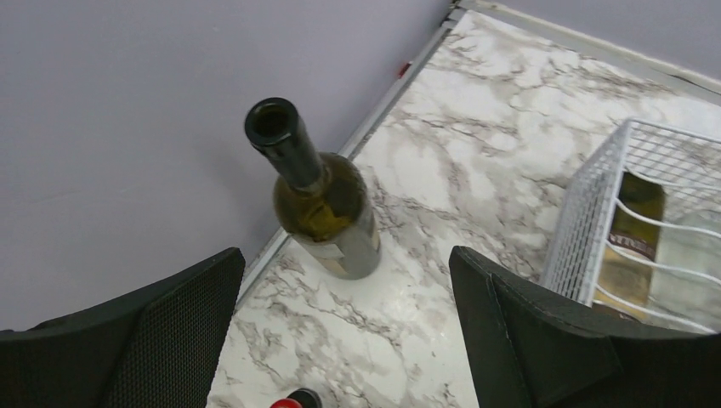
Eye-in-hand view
Prompt: Measure the sideways offset of the bottle seen at [321, 203] from the jaws.
A: left 0.022 m B: right 0.022 m
Response: A

Prompt: Along the line the hand is pointing, how far ahead of the fingertips does the bottle seen at [321, 203] lie?
A: 0.052 m B: 0.031 m C: 0.089 m D: 0.018 m
Response: C

